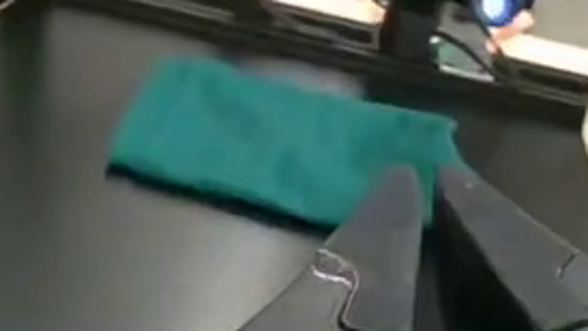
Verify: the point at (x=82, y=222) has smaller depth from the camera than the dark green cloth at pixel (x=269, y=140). Yes
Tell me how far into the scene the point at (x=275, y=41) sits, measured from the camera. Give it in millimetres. 656 millimetres
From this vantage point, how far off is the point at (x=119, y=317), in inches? 15.1 inches
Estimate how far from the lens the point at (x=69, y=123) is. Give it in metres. 0.513 metres
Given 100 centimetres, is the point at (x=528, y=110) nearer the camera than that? Yes
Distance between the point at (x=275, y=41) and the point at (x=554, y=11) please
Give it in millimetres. 2806 millimetres
